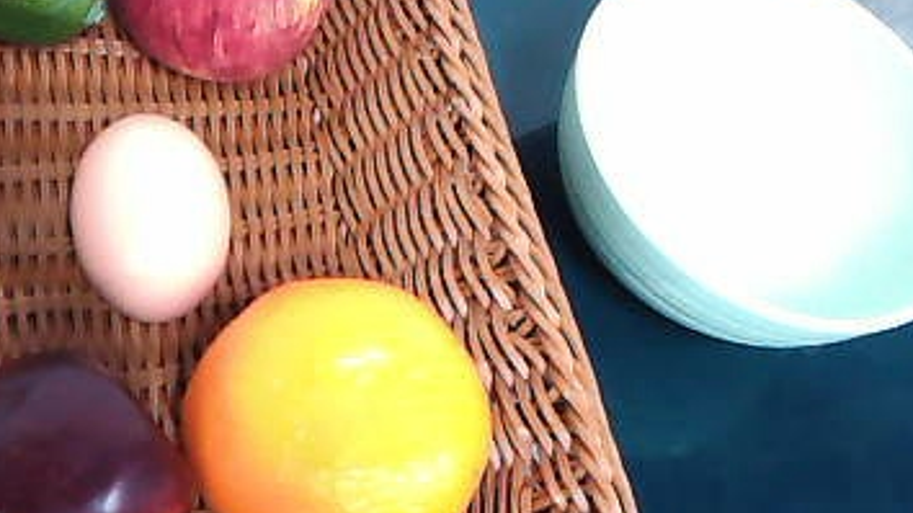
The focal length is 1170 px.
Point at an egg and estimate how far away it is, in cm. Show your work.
Position in the image: (150, 192)
Opposite edges: (149, 114), (149, 320)
Apparent size = 320 - 114 = 206 px
Real size ≈ 5.7 cm
Depth = focal length * real size / apparent size = 1170 * 5.7 / 206 = 32.4 cm
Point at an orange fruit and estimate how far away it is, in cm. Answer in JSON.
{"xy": [333, 411], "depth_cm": 27.2}
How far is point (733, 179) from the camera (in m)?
0.421
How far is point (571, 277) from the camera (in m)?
0.398
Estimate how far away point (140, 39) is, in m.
0.355
